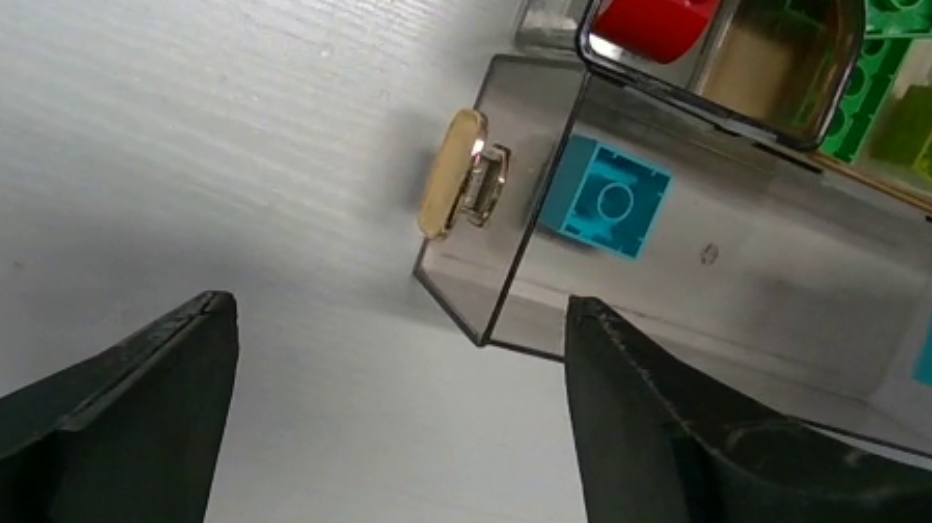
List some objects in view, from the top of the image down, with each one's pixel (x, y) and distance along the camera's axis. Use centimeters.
green toy block: [870, 84]; 30.3 cm
blue toy block: [607, 198]; 27.7 cm

